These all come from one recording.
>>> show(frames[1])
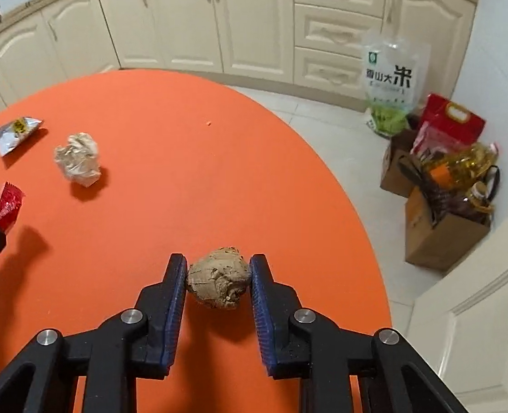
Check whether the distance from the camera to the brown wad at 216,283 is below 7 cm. no
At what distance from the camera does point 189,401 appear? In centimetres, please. 9.5
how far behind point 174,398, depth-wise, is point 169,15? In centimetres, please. 111.4
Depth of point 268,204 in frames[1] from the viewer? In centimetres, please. 15.5
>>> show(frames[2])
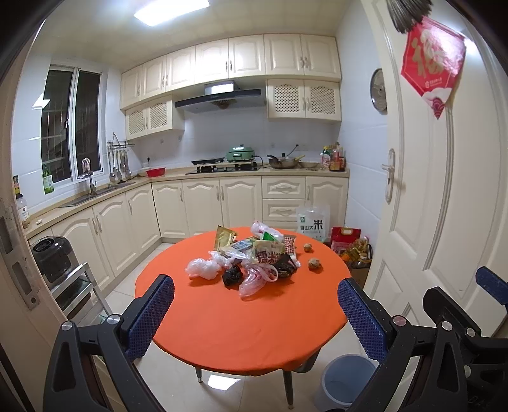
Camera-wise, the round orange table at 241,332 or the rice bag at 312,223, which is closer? round orange table
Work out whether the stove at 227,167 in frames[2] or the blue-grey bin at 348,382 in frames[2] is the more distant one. stove
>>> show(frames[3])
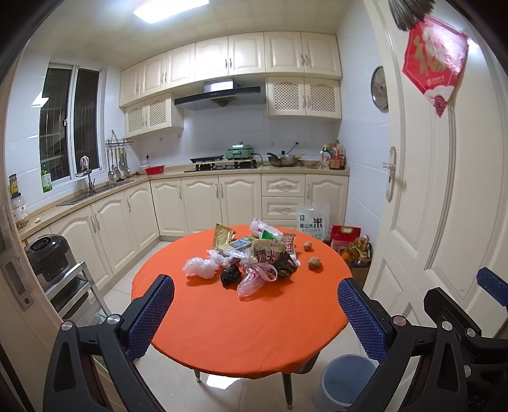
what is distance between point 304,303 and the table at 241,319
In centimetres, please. 13.1
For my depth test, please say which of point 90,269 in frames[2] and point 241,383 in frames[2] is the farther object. point 90,269 in frames[2]
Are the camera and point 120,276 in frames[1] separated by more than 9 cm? yes
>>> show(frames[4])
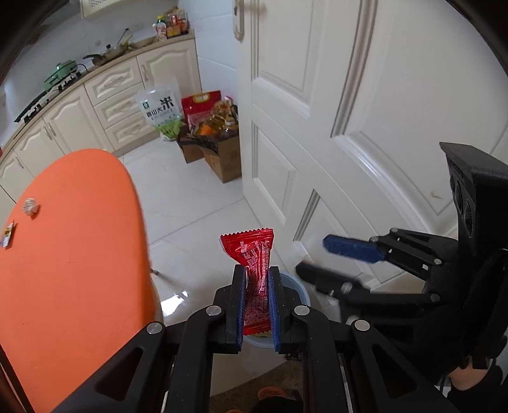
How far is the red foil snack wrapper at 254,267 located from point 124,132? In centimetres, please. 159.4
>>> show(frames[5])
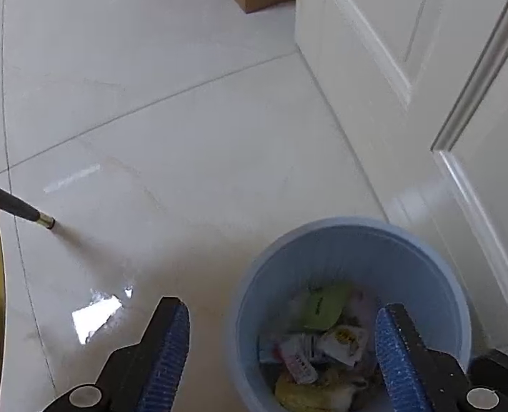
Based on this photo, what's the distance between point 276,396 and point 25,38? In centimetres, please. 100.6
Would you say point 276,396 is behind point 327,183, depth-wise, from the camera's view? no
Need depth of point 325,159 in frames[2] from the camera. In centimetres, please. 174.3
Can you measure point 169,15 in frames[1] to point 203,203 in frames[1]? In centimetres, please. 152.5
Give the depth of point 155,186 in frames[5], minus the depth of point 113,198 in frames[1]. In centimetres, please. 62.7
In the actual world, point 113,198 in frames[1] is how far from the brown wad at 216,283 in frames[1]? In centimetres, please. 9.7
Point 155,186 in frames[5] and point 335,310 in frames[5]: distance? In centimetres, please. 38.8
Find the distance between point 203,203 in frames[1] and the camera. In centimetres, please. 15.5
